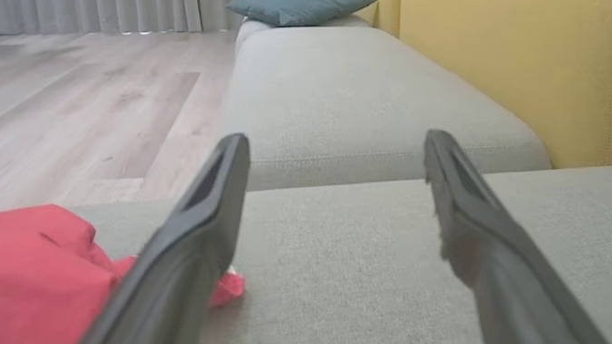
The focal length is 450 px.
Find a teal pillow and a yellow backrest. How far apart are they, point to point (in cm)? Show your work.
Teal pillow: pixel (303, 4), depth ≈ 174.5 cm
Yellow backrest: pixel (607, 25), depth ≈ 66.2 cm
Difference in the image plane ≈ 60.2 cm
Depth difference = 174.5 − 66.2 = 108.3 cm
Straight-line distance = √(difference in the image plane² + depth difference²) = √(60.2² + 108.3²) = 123.9 cm
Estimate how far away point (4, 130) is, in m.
1.63
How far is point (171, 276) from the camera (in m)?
0.07
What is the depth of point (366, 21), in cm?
196.2
